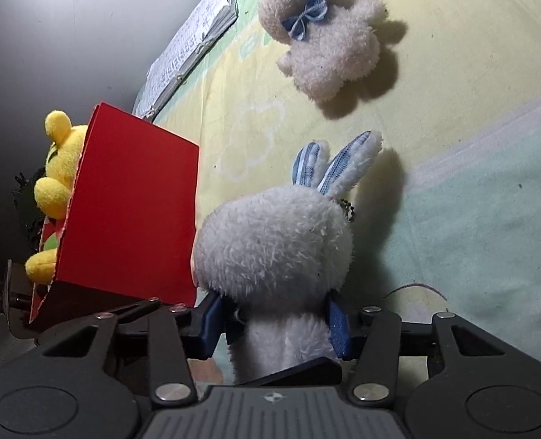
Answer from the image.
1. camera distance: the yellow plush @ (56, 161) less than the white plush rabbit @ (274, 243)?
no
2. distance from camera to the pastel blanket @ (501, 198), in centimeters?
Close to 13.0 cm.
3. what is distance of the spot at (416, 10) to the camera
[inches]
It's 7.6 in away.
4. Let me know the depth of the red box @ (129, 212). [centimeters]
About 28.9 cm.
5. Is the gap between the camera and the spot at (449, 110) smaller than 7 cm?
no
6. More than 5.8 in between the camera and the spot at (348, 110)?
yes
